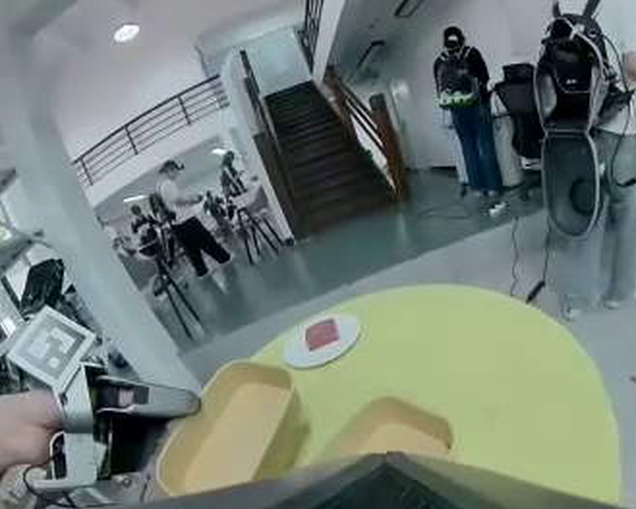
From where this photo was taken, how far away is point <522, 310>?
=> I'd say 37.6 cm.
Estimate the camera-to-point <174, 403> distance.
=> It's roughly 27.9 cm from the lens.
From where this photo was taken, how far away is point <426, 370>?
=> Estimated at 35.3 cm.
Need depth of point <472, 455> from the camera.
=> Looks like 21.5 cm.
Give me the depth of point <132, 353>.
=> Looks like 167.8 cm.
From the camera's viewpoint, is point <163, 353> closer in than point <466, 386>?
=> no
